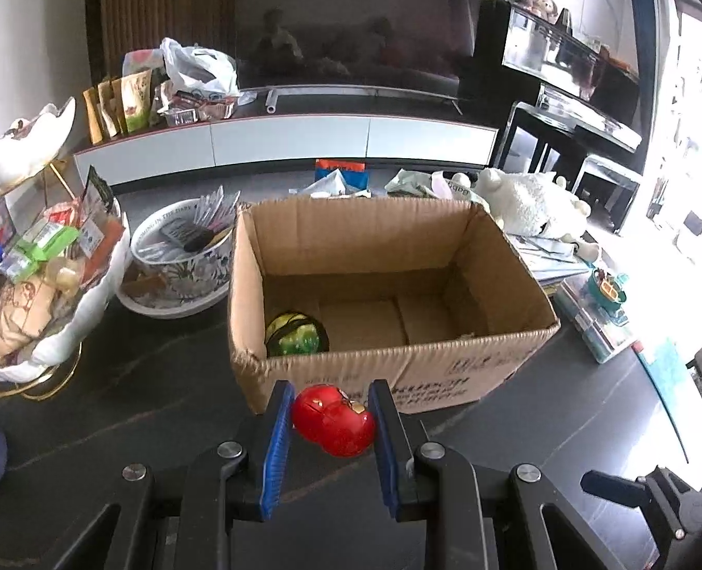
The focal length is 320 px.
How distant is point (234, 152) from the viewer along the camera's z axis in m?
1.185

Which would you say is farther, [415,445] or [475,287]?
[475,287]

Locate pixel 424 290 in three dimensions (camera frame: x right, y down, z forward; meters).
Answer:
(0.085, 0.005, 0.364)

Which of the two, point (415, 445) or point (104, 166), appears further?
point (104, 166)

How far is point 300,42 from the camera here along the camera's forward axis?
3.741 feet

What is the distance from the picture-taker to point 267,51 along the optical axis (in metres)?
1.136

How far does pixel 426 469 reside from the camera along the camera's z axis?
0.071 meters

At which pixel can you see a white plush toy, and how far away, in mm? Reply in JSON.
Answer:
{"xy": [532, 202], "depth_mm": 459}

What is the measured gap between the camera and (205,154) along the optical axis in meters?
1.150

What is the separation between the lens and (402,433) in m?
0.085

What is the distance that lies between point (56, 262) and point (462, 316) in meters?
0.444

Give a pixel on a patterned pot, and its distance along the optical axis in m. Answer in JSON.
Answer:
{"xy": [184, 259], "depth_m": 0.329}

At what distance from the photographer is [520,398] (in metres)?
0.324

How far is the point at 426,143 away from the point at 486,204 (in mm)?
1043

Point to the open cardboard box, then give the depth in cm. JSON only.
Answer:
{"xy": [459, 367], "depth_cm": 21.3}

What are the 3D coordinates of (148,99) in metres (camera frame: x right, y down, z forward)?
(-0.857, -0.832, 1.014)

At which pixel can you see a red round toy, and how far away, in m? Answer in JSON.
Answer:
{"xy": [333, 427], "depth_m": 0.094}

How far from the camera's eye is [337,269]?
0.996 feet

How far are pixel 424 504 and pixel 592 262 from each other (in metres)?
0.632

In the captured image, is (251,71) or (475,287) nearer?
(475,287)

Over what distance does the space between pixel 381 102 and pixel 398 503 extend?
162.4 centimetres
